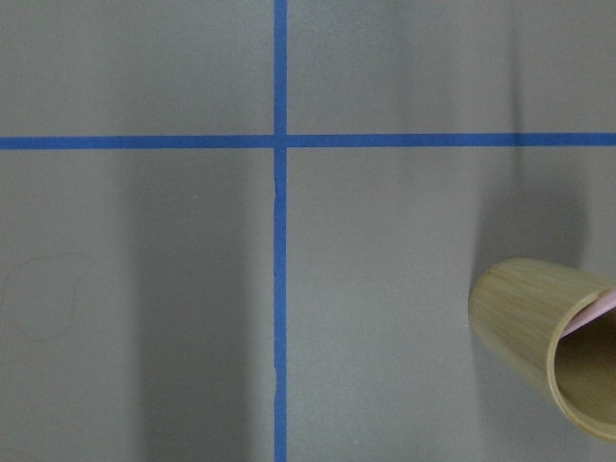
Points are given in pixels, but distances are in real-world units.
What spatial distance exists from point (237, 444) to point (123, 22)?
349 millimetres

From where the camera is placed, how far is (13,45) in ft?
1.153

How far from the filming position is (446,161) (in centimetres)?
34.6

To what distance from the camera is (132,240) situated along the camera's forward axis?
357 millimetres

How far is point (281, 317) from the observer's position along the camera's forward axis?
1.171ft

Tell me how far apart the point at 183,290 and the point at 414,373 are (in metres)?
0.197

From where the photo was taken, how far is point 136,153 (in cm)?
35.3

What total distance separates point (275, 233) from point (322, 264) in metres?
0.045

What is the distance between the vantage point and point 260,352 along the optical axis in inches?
14.14

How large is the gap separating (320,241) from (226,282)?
3.25 inches

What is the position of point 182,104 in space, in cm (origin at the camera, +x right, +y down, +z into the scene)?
(-10.0, -9.8, 35.0)

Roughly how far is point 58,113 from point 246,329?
22.9cm

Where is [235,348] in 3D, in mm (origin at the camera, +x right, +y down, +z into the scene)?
(-60, 96, 359)

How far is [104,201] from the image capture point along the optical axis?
14.02 inches

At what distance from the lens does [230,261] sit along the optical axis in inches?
14.01

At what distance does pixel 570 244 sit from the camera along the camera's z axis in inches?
13.65

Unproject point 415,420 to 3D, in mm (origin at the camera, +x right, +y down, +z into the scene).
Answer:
(85, 154, 358)

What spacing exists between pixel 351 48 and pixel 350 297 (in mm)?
195
